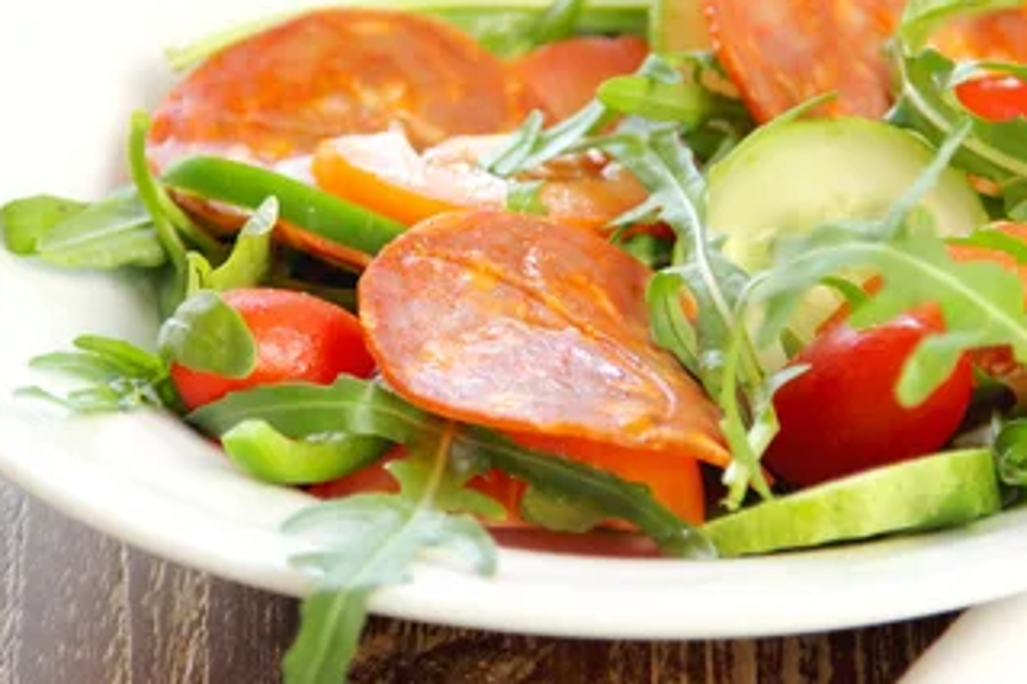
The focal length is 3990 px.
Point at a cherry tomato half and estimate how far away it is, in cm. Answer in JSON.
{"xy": [861, 403], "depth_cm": 58.6}
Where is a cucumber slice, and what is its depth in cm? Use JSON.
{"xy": [868, 505], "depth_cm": 56.1}
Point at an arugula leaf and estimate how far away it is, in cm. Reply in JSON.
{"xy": [466, 444], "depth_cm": 58.3}
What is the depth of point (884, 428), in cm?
58.6
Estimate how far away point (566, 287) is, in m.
0.601
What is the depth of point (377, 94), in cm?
67.2
